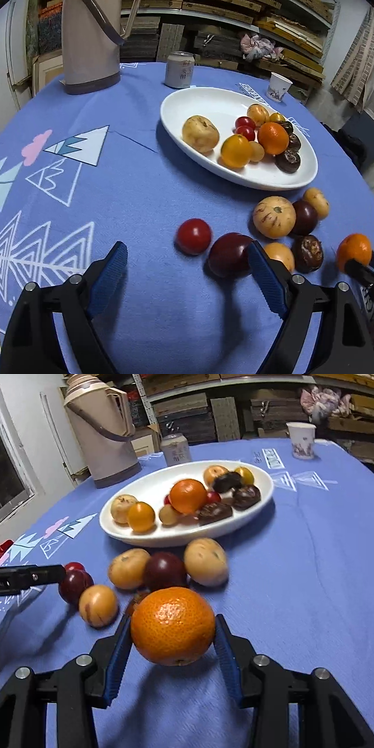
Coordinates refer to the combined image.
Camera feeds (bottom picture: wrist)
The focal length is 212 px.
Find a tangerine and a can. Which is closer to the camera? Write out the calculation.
Tangerine: pixel (173, 626), depth ≈ 9.9 cm
Can: pixel (176, 451), depth ≈ 44.1 cm
Comparison: 9.9 < 44.1
Closer: tangerine
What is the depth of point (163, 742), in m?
0.099
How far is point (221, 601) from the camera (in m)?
0.174
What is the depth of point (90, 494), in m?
0.571
